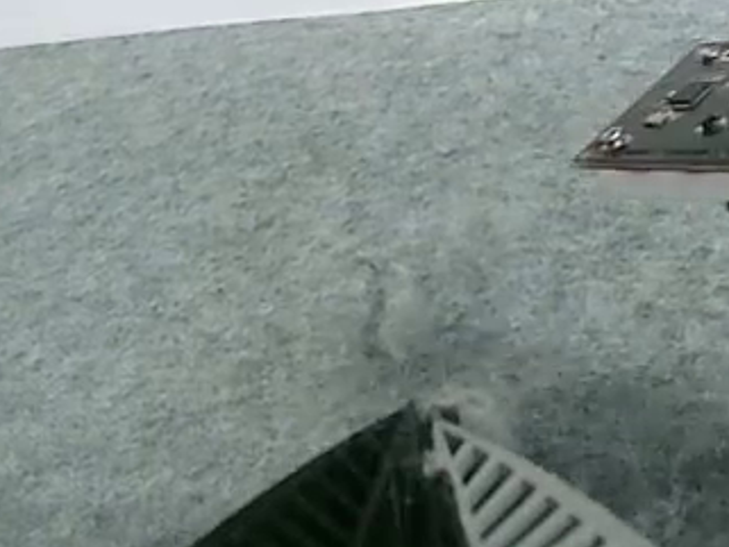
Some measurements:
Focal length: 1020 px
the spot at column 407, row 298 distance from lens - 12.4 inches.
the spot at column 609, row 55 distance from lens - 15.6 inches.
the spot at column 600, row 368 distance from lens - 10.7 inches.
